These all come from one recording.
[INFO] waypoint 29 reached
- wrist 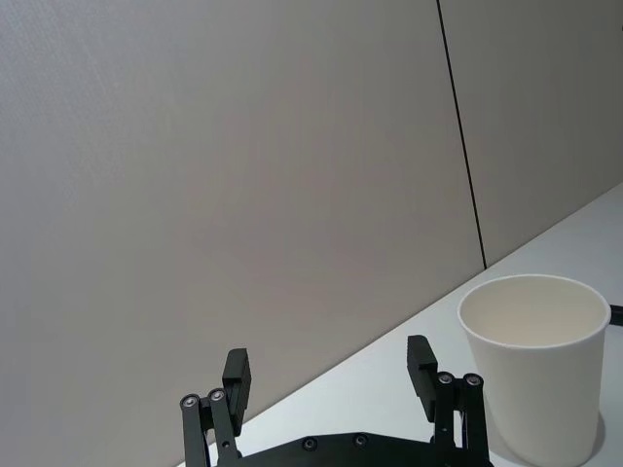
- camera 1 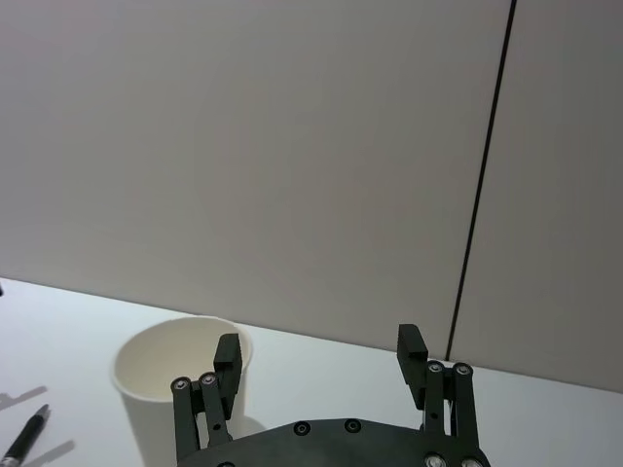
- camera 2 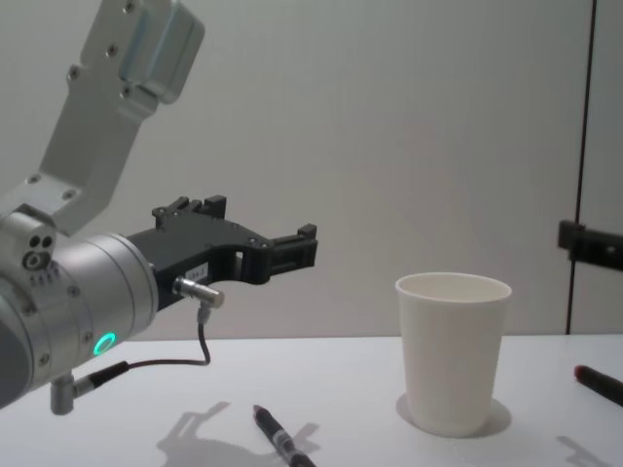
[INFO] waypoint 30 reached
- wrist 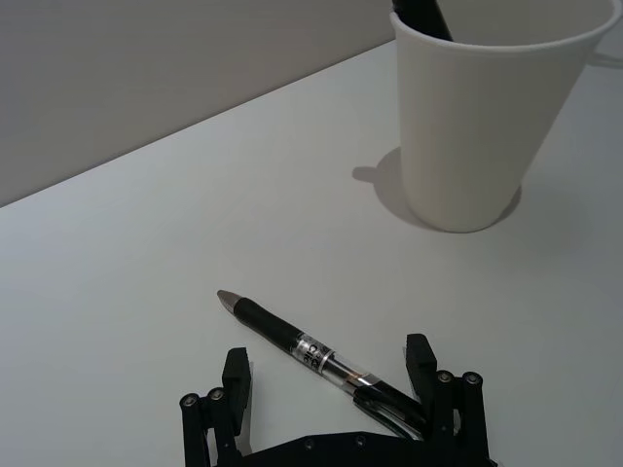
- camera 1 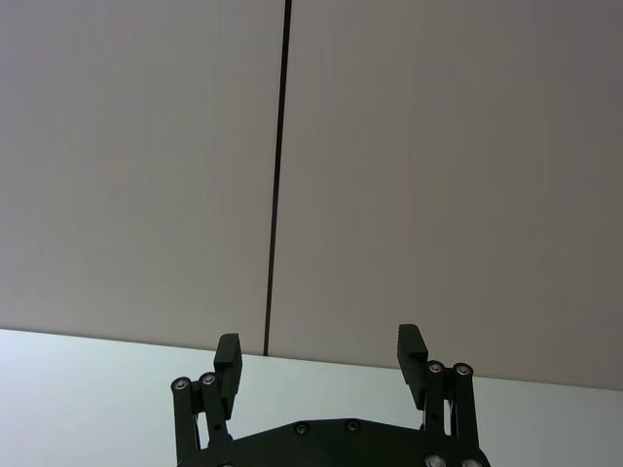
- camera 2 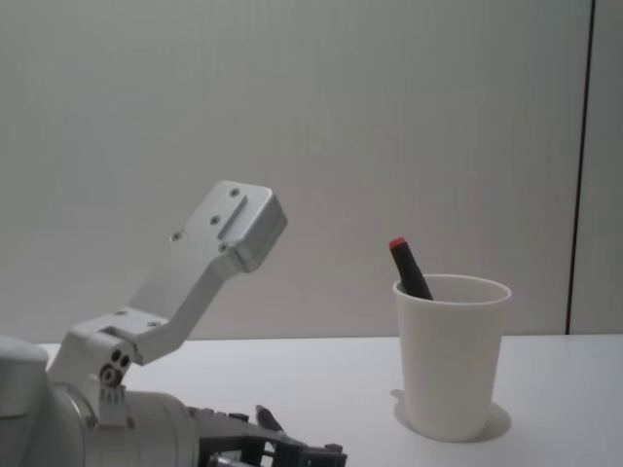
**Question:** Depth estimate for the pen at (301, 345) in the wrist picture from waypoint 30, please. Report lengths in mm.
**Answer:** 173

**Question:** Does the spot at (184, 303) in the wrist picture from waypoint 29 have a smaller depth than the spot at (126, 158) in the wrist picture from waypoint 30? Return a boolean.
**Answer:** False

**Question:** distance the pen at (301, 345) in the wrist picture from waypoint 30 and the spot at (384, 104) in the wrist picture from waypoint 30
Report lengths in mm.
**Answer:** 232

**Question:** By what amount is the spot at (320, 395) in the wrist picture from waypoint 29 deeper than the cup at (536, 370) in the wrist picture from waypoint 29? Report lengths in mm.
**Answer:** 172

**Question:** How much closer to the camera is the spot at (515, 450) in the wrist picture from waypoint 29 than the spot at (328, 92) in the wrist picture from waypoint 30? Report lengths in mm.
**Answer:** 68

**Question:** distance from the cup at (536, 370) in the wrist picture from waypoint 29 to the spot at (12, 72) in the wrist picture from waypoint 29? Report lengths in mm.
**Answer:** 403

